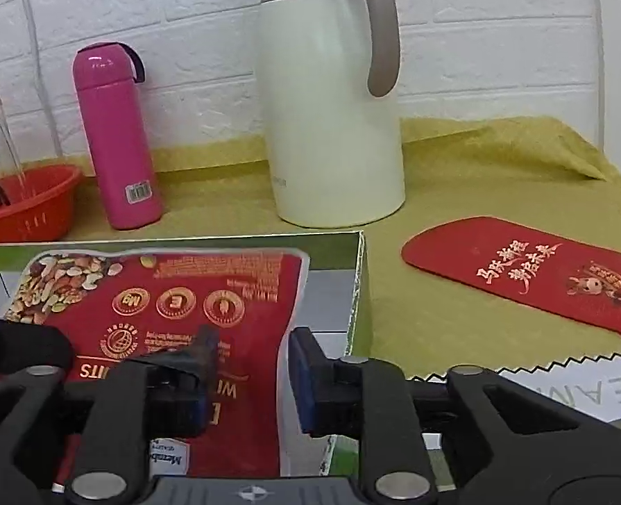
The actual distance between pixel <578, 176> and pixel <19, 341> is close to 530 millimetres.
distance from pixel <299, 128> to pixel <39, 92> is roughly 358 millimetres
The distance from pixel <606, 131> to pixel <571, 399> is 407 millimetres.
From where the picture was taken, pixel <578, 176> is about 495 millimetres away.
